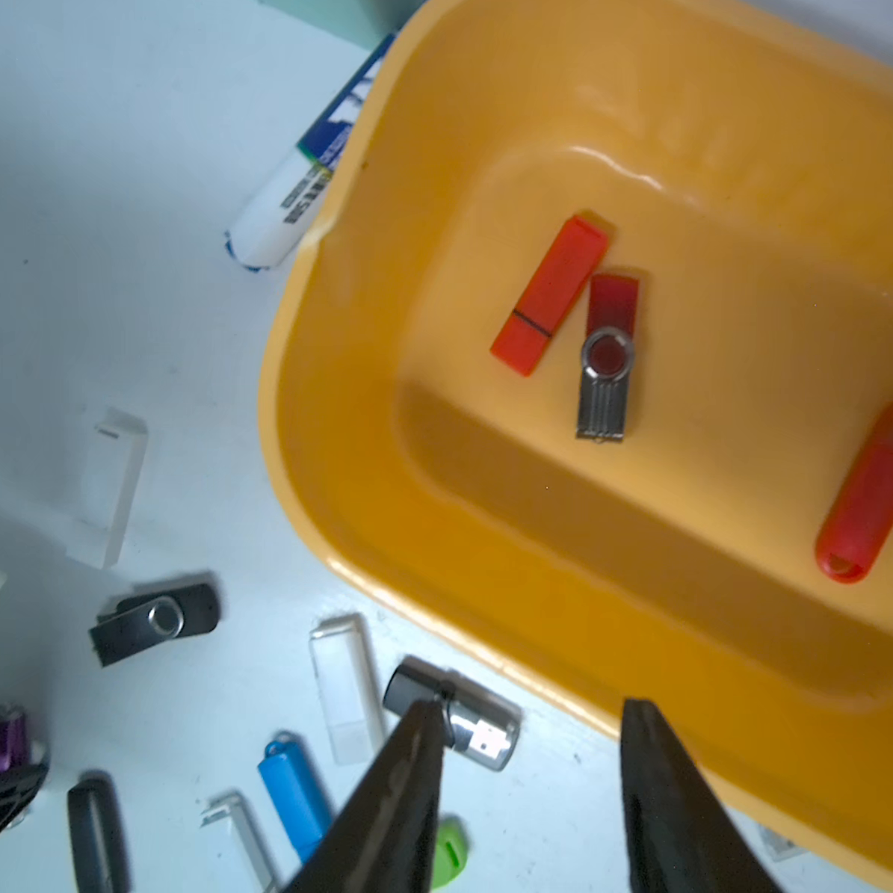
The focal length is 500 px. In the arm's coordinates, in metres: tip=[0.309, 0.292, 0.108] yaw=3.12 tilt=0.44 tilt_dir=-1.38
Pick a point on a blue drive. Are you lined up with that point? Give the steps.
Blue drive: pixel (286, 770)
Where the gripper would land: (537, 619)
Offset right in the image ≈ -0.103 m
Offset up in the image ≈ -0.076 m
Image right, in the arm's axes = (cos(yaw), sin(yaw)) = (cos(3.12), sin(3.12)) = (-1.000, 0.022)
Image up, in the arm's axes = (-sin(yaw), cos(yaw)) = (-0.022, -1.000)
Move = offset right × image right + offset up × image up = -0.103 × (-1.000, 0.022) + (-0.076) × (-0.022, -1.000) = (0.105, 0.074) m
New position = tip + move = (0.309, 0.292) + (0.105, 0.074) = (0.414, 0.366) m
Distance to move = √(0.105² + 0.074²) = 0.128 m
Lined up (within 0.02 m)? 0.128 ≥ 0.02, so no
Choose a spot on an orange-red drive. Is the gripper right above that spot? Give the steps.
Orange-red drive: pixel (888, 461)
Where the gripper would land: (537, 619)
Offset right in the image ≈ 0.116 m
Offset up in the image ≈ 0.044 m
Image right, in the arm's axes = (cos(yaw), sin(yaw)) = (cos(3.12), sin(3.12)) = (-1.000, 0.022)
Image up, in the arm's axes = (-sin(yaw), cos(yaw)) = (-0.022, -1.000)
Move = offset right × image right + offset up × image up = 0.116 × (-1.000, 0.022) + 0.044 × (-0.022, -1.000) = (-0.117, -0.041) m
New position = tip + move = (0.309, 0.292) + (-0.117, -0.041) = (0.192, 0.251) m
Distance to move = √((-0.117)² + (-0.041)²) = 0.124 m
Lined up (within 0.02 m)? 0.124 ≥ 0.02, so no
